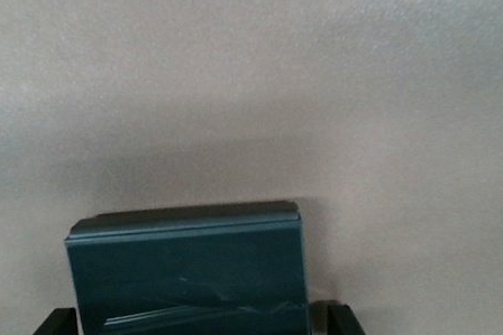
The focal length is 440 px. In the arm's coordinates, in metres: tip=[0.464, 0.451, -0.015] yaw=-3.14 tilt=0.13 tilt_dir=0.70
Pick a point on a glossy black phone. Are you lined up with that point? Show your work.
Glossy black phone: at (190, 313)
Spot straight below the gripper: (203, 315)
Gap right in the picture ~ 0.001 m
Gap up in the picture ~ 0.018 m
Picture right, in the arm's axes = (cos(yaw), sin(yaw)) = (cos(-3.14), sin(-3.14)) = (-1.000, -0.002)
Picture up, in the arm's axes = (-sin(yaw), cos(yaw)) = (0.002, -1.000)
Move = gap right * picture right + gap up * picture up = 0.001 * (-1.000, -0.002) + 0.018 * (0.002, -1.000) = (-0.001, -0.018) m
New position = tip + move = (0.464, 0.451) + (-0.001, -0.018) = (0.463, 0.433) m
Length of the move = sqrt((-0.001)**2 + (-0.018)**2) = 0.018 m
Lined up (within 0.02 m)? 0.018 < 0.02, so yes
